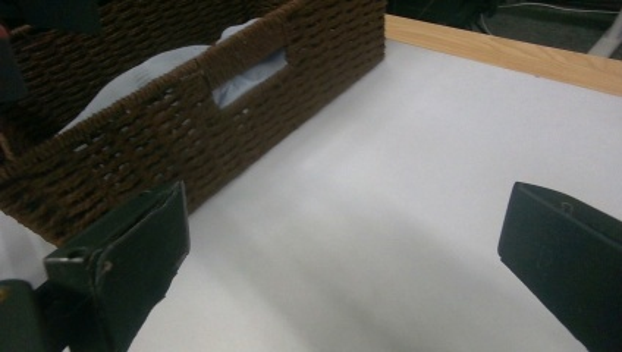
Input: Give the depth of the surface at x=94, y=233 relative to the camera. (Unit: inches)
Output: 2.4 in, roughly.
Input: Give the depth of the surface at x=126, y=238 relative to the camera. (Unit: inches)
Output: 2.4 in, roughly.
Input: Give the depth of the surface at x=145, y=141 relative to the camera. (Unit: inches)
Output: 9.0 in, roughly.
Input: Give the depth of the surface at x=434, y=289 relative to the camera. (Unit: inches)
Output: 8.3 in, roughly.
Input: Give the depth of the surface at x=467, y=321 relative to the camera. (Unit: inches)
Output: 7.7 in, roughly.
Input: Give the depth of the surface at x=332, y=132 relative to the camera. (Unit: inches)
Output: 12.9 in, roughly.
